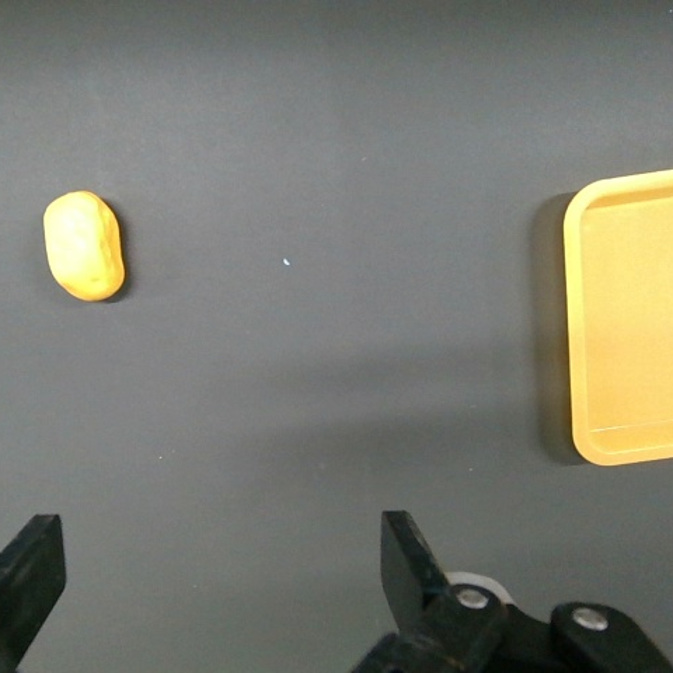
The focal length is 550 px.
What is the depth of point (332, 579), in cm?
55.0
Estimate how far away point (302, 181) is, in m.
0.486
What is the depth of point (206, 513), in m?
0.538
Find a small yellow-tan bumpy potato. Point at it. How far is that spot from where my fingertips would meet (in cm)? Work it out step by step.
Where the fingertips would meet: pixel (224, 548), depth ≈ 16.4 cm
Small yellow-tan bumpy potato: pixel (80, 223), depth ≈ 44.9 cm
Forward = object depth - fingertip depth = 44.9 - 16.4 = 28.5 cm
Right of the fingertips ≈ -13.7 cm
Down from the fingertips ≈ -16.1 cm
Straight-line distance = √(forward² + right² + down²) = √(28.5² + (-13.7)² + (-16.1)²) = 35.5 cm
